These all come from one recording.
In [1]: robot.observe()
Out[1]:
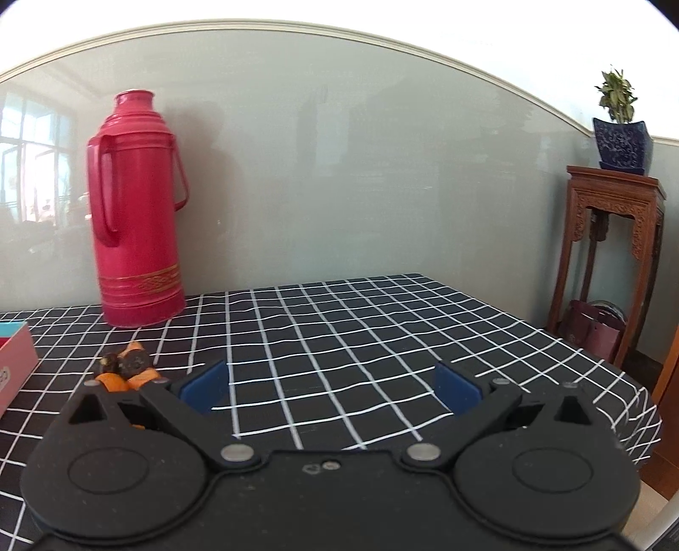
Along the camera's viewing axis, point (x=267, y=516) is 40 mm out.
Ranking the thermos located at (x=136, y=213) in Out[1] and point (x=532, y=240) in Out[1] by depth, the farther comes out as point (x=532, y=240) in Out[1].
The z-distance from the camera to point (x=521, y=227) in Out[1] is 792 mm.
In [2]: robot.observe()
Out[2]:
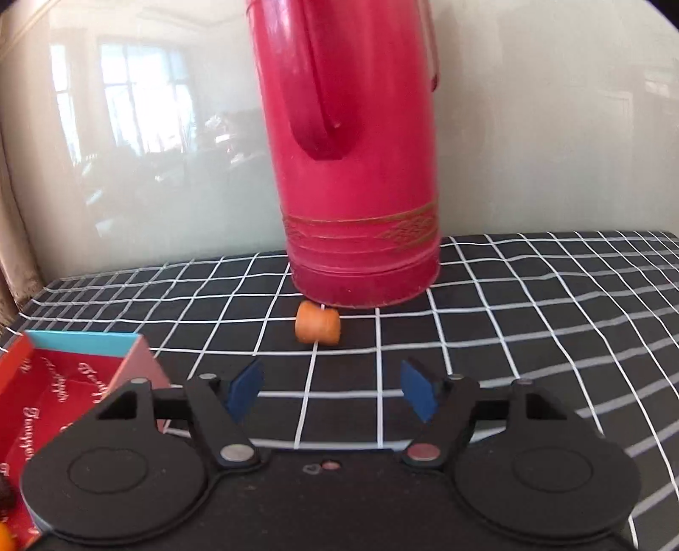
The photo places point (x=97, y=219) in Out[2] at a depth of 388 mm.
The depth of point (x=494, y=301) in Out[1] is 821 mm.
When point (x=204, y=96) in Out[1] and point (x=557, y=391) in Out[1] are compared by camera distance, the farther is point (x=204, y=96) in Out[1].
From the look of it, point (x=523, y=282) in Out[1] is 850 mm from the camera.
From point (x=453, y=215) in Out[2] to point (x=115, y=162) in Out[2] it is 460 mm.
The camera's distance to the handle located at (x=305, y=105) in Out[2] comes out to 157 mm.
